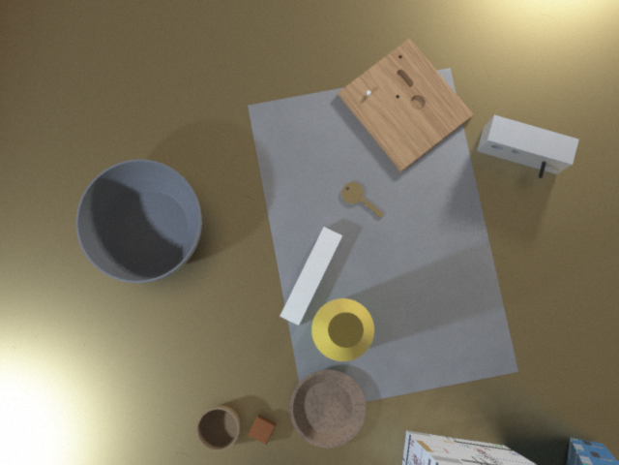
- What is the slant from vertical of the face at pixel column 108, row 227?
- 35 deg.
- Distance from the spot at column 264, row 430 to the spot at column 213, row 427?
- 6 centimeters.
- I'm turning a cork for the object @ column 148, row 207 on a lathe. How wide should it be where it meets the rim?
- 12 centimeters.
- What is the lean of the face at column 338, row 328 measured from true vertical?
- 90 deg.
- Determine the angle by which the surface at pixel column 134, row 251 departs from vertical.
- 90 deg.
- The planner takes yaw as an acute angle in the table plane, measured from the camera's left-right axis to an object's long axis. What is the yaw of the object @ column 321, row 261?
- 64 deg.
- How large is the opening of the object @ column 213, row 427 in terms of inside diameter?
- 4 centimeters.
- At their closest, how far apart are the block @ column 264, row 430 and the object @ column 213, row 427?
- 1 centimeter.
